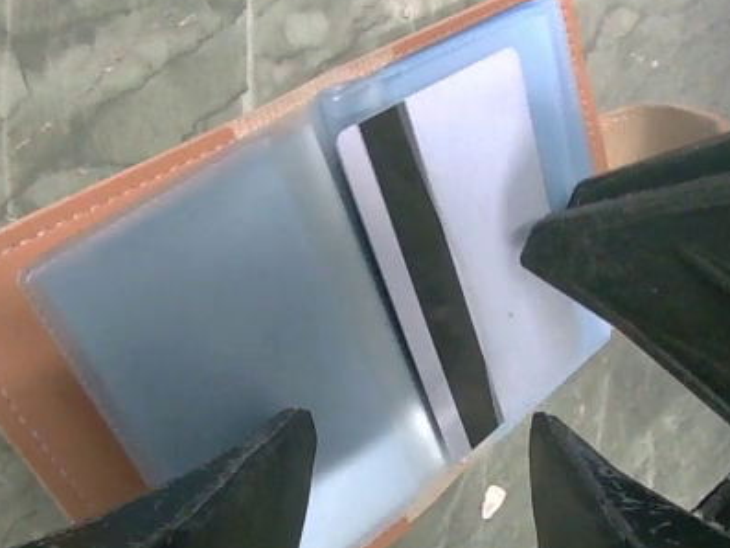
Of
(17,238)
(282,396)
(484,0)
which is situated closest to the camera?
(17,238)

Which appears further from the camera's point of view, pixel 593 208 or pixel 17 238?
pixel 593 208

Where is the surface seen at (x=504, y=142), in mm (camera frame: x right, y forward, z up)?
(32, 165, 30)

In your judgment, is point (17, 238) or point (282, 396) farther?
point (282, 396)

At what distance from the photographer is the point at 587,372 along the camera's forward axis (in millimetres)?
218

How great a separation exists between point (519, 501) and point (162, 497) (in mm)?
138

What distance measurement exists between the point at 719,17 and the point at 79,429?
228mm

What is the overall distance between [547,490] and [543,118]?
94mm

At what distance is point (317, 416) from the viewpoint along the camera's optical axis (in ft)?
0.51

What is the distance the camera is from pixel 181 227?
0.456 feet

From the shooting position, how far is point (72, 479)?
134 millimetres

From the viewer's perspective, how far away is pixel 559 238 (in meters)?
0.16

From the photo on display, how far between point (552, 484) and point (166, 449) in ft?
0.24

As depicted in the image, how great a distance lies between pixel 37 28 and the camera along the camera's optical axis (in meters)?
0.12

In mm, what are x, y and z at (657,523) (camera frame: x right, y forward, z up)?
(36, 83, -31)

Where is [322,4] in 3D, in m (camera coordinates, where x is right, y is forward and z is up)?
(-0.008, 0.153, 0.054)

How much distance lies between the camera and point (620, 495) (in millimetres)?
93

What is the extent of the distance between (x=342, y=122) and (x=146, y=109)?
3.7cm

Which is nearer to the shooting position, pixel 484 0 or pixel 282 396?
pixel 282 396

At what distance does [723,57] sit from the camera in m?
0.24

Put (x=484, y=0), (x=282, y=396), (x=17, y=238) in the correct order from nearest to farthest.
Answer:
(x=17, y=238) → (x=282, y=396) → (x=484, y=0)

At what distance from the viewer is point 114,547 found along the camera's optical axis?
0.262 feet

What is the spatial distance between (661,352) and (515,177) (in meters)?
0.05
